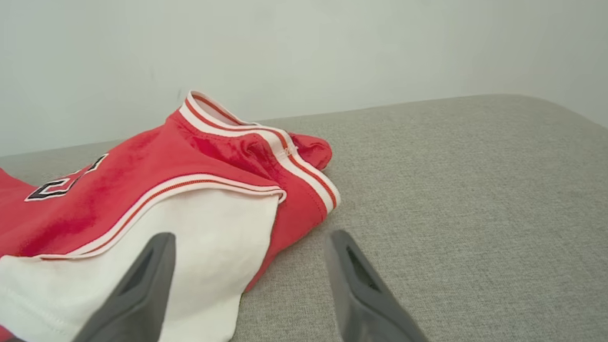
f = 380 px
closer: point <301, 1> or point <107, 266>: point <107, 266>
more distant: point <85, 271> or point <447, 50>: point <447, 50>
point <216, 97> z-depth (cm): 62.1
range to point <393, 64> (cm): 63.0
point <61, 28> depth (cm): 55.1
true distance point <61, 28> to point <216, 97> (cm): 24.7
